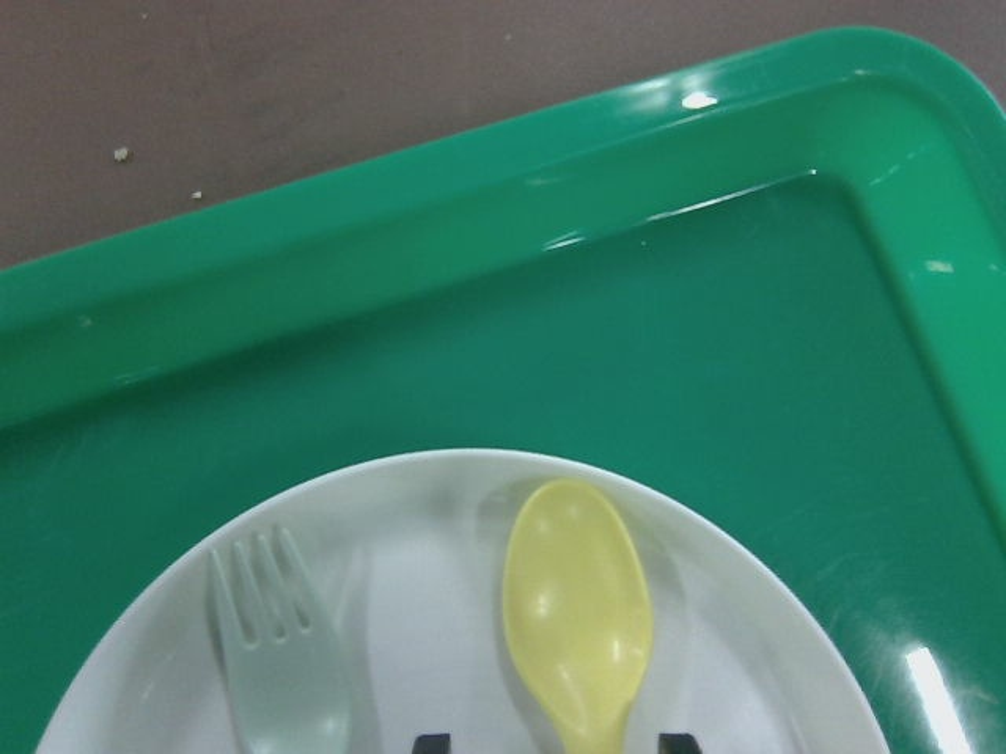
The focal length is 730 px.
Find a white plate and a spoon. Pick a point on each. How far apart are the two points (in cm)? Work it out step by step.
White plate: pixel (739, 627), depth ≈ 16.9 cm
Spoon: pixel (579, 614), depth ≈ 16.1 cm
Difference in the image plane ≈ 3.8 cm
Depth difference = 16.9 - 16.1 = 0.8 cm
Total distance = √(difference in the image plane² + depth difference²) = √(3.8² + 0.8²) = 3.9 cm
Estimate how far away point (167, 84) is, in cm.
19.3
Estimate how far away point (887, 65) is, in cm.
16.8
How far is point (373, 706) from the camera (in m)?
0.164
